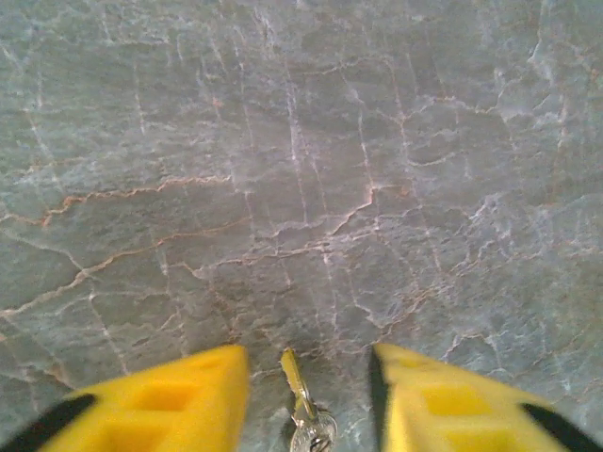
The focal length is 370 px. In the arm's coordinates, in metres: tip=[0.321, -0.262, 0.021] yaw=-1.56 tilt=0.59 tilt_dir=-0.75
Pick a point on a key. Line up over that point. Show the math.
Key: at (315, 435)
Where the gripper would land: (290, 354)
Gap right in the picture ≈ 0.008 m
Gap up in the picture ≈ -0.025 m
Picture right, in the arm's axes = (cos(yaw), sin(yaw)) = (cos(-1.56), sin(-1.56)) = (0.011, -1.000)
Picture up, in the arm's axes = (-sin(yaw), cos(yaw)) = (1.000, 0.011)
Move = gap right × picture right + gap up × picture up = 0.008 × (0.011, -1.000) + (-0.025) × (1.000, 0.011) = (-0.025, -0.008) m
Goal = tip + move = (0.321, -0.262) + (-0.025, -0.008) = (0.296, -0.270) m
Distance to move = √((-0.025)² + (-0.008)²) = 0.026 m
Lined up before moving (within 0.02 m)? 0.026 ≥ 0.02, so no
